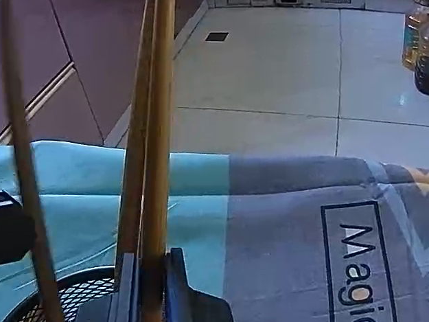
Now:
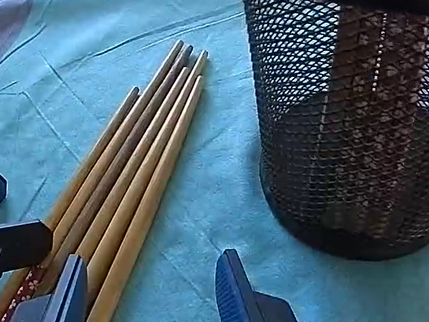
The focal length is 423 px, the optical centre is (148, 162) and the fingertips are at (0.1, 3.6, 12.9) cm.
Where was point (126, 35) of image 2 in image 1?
[3, 273]
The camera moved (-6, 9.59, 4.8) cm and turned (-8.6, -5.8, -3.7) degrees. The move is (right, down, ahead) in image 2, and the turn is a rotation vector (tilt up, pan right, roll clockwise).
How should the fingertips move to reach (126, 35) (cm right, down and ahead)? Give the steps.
Same point in image 1: (3, 273)
Lens distortion: too large to triangulate
Estimated depth ≈ 22.6 cm
Right of the camera ≈ -1.2 cm
Down from the camera ≈ -7.0 cm
Offset = (right, down, depth) - fingertips = (-1.2, -7.0, 22.6) - (0.1, 3.6, 12.9) = (-1.3, -10.6, 9.7) cm
Would the fingertips close on that exact spot? no
